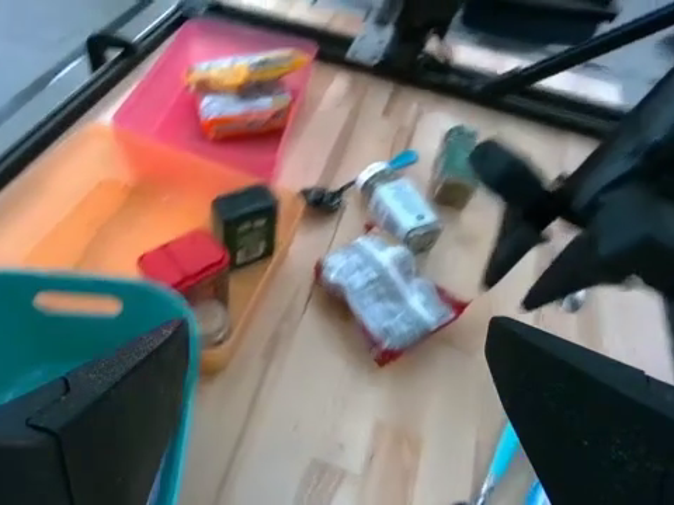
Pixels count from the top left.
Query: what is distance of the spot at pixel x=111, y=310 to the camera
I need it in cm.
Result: I'd estimate 31.5 cm.
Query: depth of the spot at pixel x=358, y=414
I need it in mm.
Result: 389 mm.
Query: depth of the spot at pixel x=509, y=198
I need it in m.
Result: It's roughly 0.322 m from the lens.
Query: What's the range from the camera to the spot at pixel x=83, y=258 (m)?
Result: Maybe 0.433 m.
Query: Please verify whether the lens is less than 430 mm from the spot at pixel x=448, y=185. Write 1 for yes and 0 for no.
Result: 0
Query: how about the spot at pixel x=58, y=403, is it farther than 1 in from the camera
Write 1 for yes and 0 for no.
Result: 1
